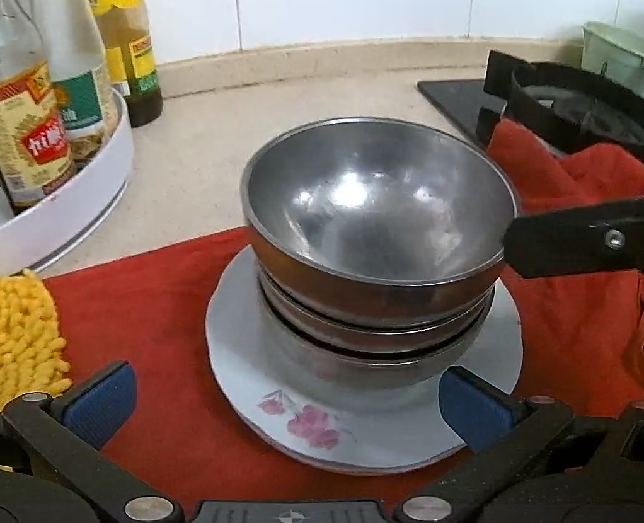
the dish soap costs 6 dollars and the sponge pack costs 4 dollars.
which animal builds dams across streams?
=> beavers build dams across streams.
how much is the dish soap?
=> the dish soap is 6 dollars.
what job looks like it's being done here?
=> it looks like bowls are being stacked or unstacked on a plate.
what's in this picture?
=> a stack of metal bowls sits on a white plate with pink flowers, on a red cloth on a kitchen counter, with bottles and a stove behind it.
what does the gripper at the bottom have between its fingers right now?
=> nothing, it's open
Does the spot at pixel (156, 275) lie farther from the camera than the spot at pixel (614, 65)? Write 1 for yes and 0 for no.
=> 0
